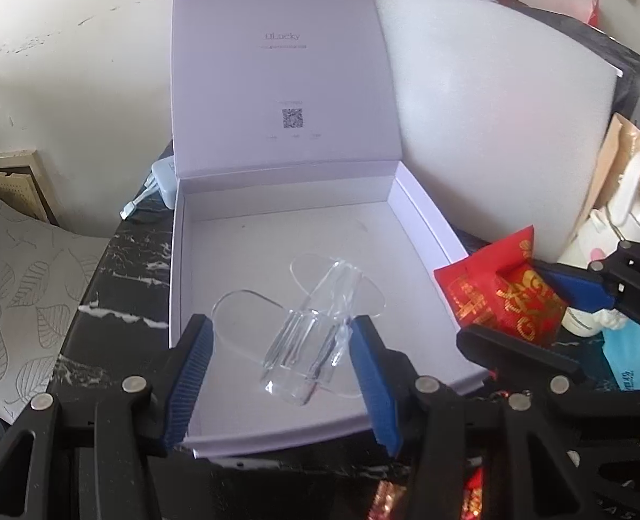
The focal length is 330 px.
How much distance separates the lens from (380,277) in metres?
0.290

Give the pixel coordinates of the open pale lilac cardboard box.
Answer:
(181,274)

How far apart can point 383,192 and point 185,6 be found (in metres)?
0.291

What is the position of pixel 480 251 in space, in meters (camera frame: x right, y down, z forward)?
(0.072, -0.002, 0.133)

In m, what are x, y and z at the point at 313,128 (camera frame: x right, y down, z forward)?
(-0.005, -0.122, 0.288)

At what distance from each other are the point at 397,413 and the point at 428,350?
0.627 ft

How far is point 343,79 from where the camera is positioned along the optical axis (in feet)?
0.943

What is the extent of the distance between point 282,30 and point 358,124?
124 mm

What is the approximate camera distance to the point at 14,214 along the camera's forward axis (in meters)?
0.533

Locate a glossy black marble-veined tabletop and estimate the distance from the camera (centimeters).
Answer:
[117, 284], 25.3 centimeters

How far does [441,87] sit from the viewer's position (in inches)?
10.79

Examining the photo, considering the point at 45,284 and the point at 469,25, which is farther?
the point at 45,284

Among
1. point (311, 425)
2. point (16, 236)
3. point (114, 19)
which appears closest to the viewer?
point (311, 425)

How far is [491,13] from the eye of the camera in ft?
0.707

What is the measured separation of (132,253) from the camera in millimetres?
277

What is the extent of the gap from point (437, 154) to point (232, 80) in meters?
0.214

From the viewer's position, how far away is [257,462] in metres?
0.184

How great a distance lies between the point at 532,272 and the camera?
11.6 centimetres

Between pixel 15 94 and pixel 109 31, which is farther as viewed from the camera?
pixel 15 94
